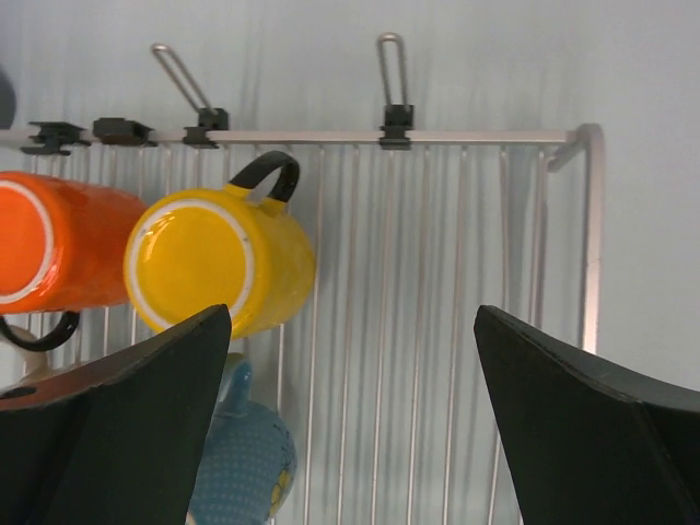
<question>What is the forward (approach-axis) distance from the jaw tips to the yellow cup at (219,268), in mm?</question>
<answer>53mm.</answer>
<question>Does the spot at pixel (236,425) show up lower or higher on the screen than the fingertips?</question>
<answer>Lower.</answer>
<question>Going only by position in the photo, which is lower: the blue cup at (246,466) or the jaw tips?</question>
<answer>The blue cup at (246,466).</answer>
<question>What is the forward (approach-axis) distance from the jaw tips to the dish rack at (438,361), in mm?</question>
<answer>62mm.</answer>
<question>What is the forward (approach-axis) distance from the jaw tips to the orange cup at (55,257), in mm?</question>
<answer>69mm.</answer>
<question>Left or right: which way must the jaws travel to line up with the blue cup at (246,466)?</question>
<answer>Left.</answer>
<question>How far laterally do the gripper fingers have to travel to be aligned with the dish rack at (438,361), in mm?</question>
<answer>63mm right.</answer>
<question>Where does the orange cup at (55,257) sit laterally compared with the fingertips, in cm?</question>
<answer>16.4cm left.</answer>
